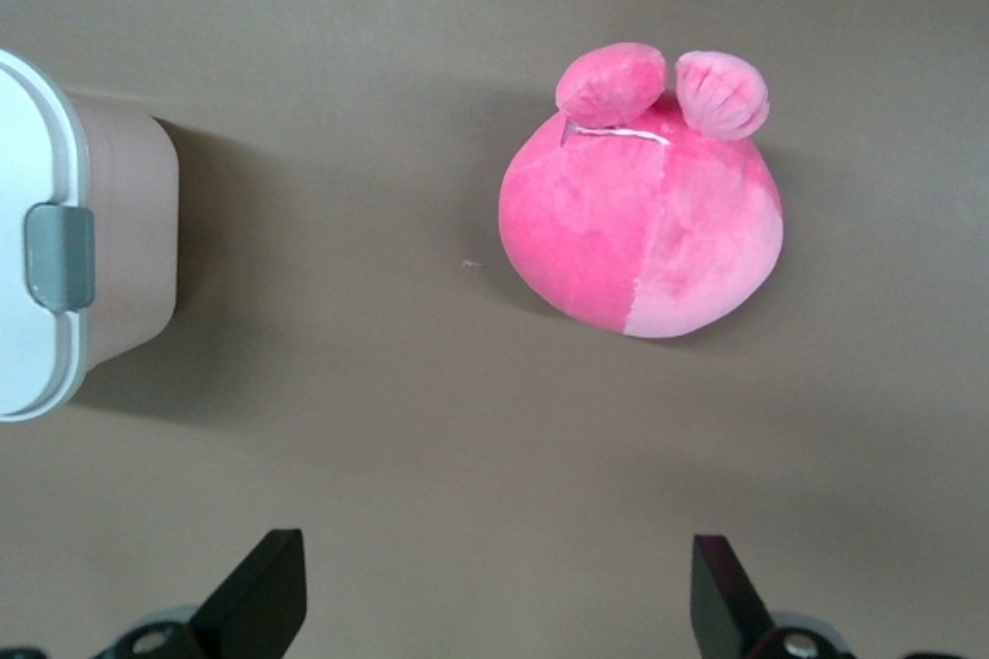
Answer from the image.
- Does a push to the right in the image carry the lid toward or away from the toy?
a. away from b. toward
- b.
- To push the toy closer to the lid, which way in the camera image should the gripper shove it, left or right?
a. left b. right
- a.
